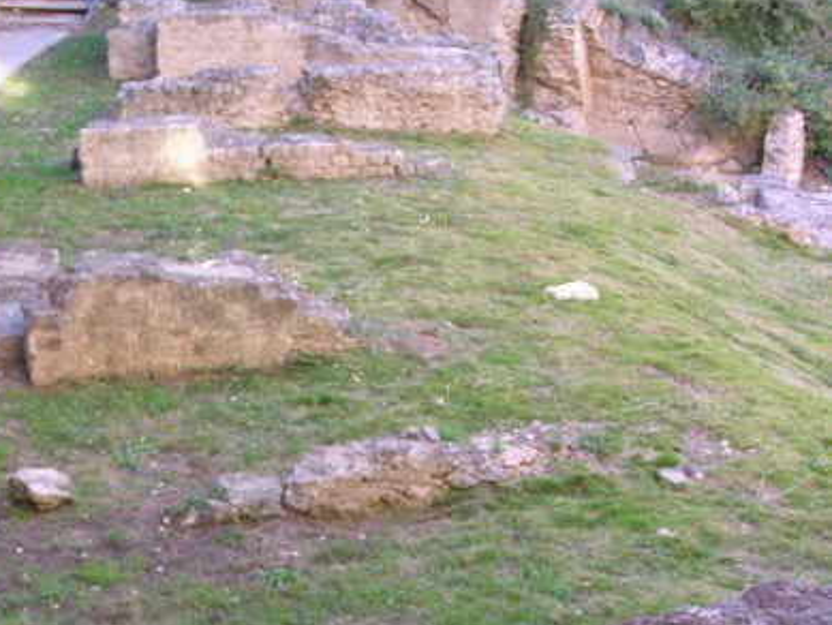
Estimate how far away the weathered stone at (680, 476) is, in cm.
912.5
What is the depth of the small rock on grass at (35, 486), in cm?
847.7
